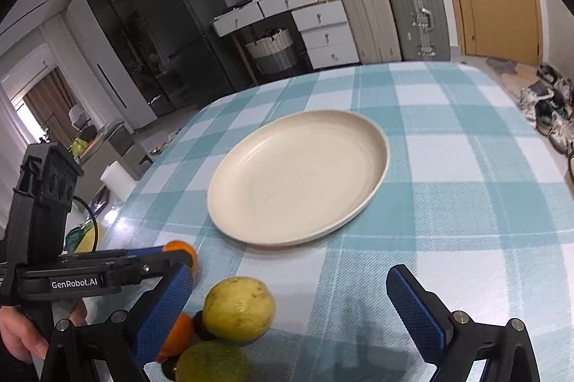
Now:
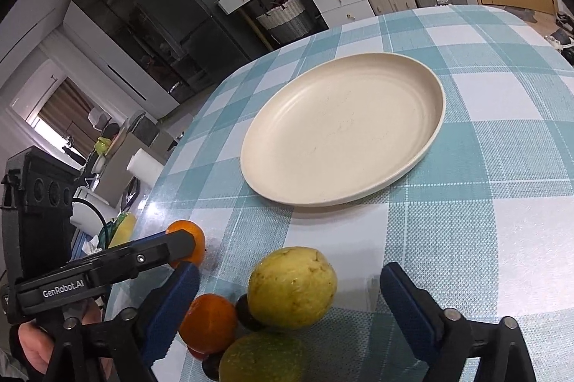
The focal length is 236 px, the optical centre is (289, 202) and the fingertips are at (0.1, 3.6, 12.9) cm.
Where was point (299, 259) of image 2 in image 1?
[245, 286]
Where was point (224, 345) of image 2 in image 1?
[181, 349]
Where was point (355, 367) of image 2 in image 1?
[288, 378]
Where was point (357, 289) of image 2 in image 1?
[292, 315]
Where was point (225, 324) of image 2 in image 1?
[183, 333]
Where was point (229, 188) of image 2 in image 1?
[194, 218]
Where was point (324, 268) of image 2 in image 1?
[265, 296]
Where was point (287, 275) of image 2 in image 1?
[235, 297]
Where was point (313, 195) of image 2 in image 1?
[264, 236]
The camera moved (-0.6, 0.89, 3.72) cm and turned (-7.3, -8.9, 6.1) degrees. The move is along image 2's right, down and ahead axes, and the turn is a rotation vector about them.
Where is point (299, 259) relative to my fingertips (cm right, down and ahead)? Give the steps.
In image 1: (245, 286)
Lens distortion: small
Without the rotation = (245, 286) rotated by (7.3, 8.9, -6.1) degrees = (290, 255)
Parallax in x = 290 − 299 = -9 px, too small to triangulate
Depth ≈ 12.5 cm
Right of the camera = (x − centre x) × depth / focal length = (299 − 289) × 12.5 / 236 = 0.5 cm
Down from the camera = (y − centre y) × depth / focal length = (259 − 202) × 12.5 / 236 = 3.0 cm
From the fingertips = (right, down, depth) − fingertips = (0.5, 3.0, 12.5) − (0.1, 3.6, 12.9) = (0.4, -0.6, -0.4) cm
Is that point where the fingertips would close? yes
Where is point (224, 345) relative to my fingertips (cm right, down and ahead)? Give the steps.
In image 1: (181, 349)
Lens distortion: too large to triangulate
Depth ≈ 12.3 cm
Right of the camera ≈ -4.0 cm
Down from the camera ≈ 8.9 cm
From the fingertips = (right, down, depth) − fingertips = (-4.0, 8.9, 12.3) − (0.1, 3.6, 12.9) = (-4.1, 5.3, -0.6) cm
Is that point where the fingertips would close? no
